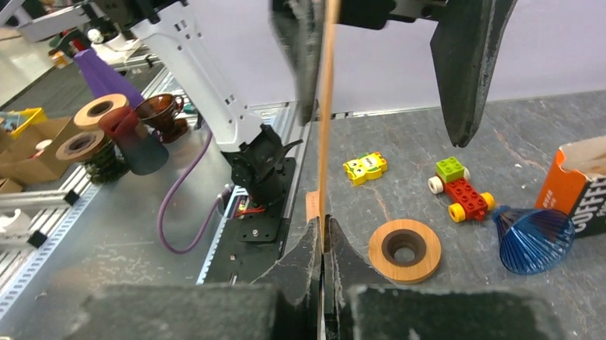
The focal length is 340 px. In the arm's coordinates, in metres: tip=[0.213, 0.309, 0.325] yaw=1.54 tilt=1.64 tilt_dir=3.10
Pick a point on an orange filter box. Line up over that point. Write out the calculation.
Orange filter box: pixel (599, 187)
Spot straight below the gripper: below the picture
Gap right in the picture: about 0.272 m
Gap up in the picture: about 0.165 m
Picture right, in the arm's axes = (cos(yaw), sin(yaw)) = (cos(1.54), sin(1.54)) = (0.031, 1.000)
Picture up, in the arm's axes = (-sin(yaw), cos(yaw)) = (-1.000, 0.031)
Move = gap right * picture right + gap up * picture up = 0.272 * (0.031, 1.000) + 0.165 * (-1.000, 0.031) = (-0.157, 0.277) m
New position = tip + move = (0.213, 0.309) + (-0.157, 0.277) = (0.056, 0.586) m
Distance to move = sqrt((-0.157)^2 + 0.277^2) = 0.318 m
Lined up to begin with (within 0.02 m)? 0.318 >= 0.02, so no
